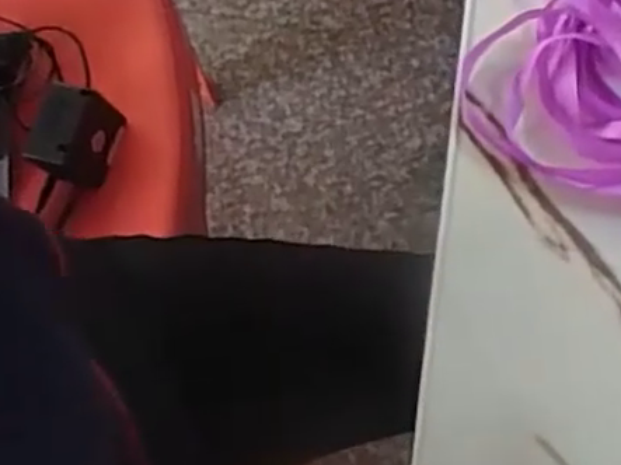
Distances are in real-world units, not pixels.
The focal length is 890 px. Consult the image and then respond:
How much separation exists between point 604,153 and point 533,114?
4.0cm

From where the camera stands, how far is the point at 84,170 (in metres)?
0.85

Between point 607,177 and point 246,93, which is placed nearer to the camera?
point 607,177

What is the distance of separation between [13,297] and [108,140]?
34.7 centimetres

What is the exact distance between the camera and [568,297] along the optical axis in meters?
0.42

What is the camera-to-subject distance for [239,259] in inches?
23.83

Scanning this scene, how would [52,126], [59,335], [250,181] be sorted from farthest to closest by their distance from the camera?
[250,181] > [52,126] > [59,335]

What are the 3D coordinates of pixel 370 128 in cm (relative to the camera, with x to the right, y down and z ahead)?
(8.3, -14.4, 122.4)

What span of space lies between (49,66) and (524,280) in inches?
25.37

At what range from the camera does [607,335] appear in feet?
1.35

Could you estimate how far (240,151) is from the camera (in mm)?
1221

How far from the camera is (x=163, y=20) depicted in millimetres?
899

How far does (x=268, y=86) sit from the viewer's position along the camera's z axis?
125.0 centimetres

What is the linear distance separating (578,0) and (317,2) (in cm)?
88.1

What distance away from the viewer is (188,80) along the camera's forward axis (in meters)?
0.91

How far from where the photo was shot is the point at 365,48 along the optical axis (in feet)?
4.13

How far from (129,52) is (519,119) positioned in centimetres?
54.5

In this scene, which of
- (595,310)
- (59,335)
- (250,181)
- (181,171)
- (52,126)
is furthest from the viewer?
(250,181)

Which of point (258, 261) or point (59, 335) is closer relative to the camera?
point (59, 335)

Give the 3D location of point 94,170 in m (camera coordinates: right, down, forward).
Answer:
(-0.205, -0.060, 0.862)

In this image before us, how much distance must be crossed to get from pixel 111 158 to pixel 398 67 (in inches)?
20.15

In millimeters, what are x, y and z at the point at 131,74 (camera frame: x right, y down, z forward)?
(-177, -156, 889)
